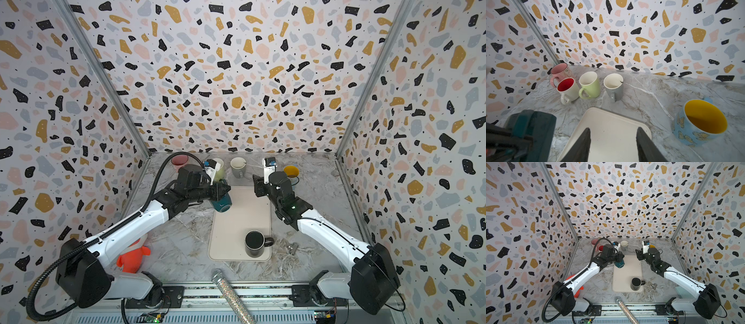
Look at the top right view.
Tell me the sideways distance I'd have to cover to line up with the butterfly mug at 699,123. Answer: right 26.1cm
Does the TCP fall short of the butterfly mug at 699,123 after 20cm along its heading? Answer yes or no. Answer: no
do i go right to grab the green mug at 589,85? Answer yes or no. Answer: no
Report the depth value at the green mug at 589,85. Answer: 38.1cm
